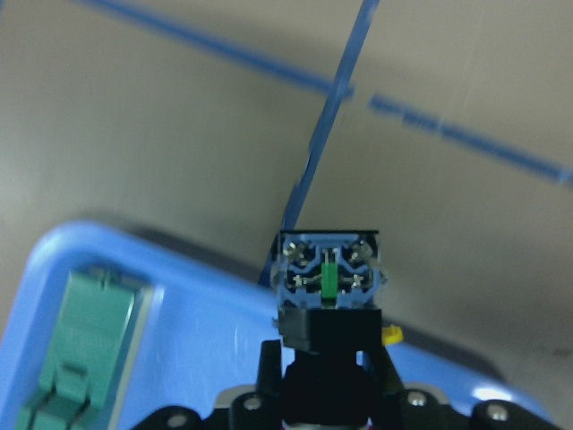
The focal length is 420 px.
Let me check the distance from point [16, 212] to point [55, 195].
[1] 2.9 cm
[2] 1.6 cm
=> [1] 2.9 cm
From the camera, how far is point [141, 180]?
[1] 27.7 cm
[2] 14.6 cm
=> [1] 27.7 cm
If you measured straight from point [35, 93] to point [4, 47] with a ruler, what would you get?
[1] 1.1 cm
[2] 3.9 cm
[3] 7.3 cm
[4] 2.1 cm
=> [2] 3.9 cm
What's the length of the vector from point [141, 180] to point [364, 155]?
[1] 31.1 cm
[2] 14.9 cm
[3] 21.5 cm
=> [2] 14.9 cm
